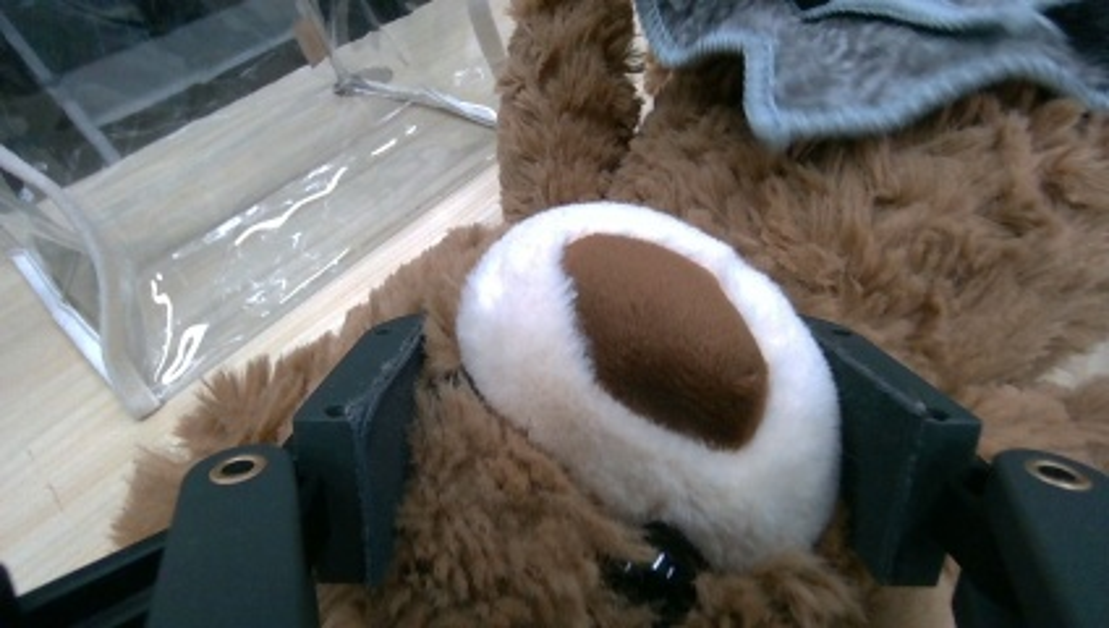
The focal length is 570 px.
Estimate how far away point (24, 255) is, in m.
0.337
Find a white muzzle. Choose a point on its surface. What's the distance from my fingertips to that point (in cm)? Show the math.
Where the fingertips would meet: pixel (603, 351), depth ≈ 11.4 cm
White muzzle: pixel (647, 380), depth ≈ 8.2 cm
Ahead = object depth - fingertip depth = 8.2 - 11.4 = -3.2 cm
Right of the fingertips ≈ 0.4 cm
Down from the fingertips ≈ 0.2 cm
Distance = sqrt(ahead^2 + right^2 + down^2) = sqrt((-3.2)^2 + 0.4^2 + 0.2^2) = 3.2 cm
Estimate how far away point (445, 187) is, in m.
0.317
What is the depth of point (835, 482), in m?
0.083
